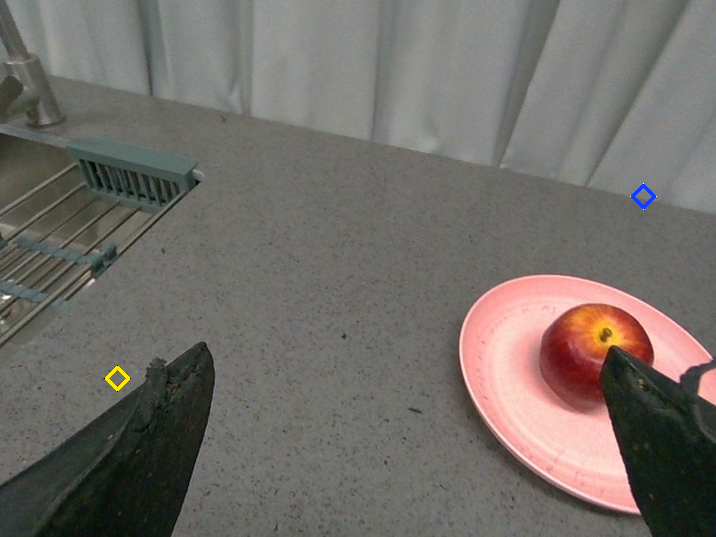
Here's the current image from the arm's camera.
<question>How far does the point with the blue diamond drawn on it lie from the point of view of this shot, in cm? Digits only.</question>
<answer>65</answer>
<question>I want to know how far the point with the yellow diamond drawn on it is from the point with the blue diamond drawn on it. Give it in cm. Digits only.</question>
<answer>69</answer>
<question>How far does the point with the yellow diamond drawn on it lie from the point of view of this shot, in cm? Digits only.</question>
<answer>38</answer>
